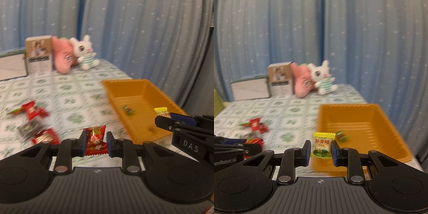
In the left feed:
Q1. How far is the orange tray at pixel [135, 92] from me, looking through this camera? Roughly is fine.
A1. 0.48 meters

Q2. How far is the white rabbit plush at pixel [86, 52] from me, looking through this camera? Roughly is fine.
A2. 0.57 meters

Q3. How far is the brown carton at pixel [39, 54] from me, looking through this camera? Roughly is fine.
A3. 0.49 meters

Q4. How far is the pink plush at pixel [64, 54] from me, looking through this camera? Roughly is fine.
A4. 0.56 meters

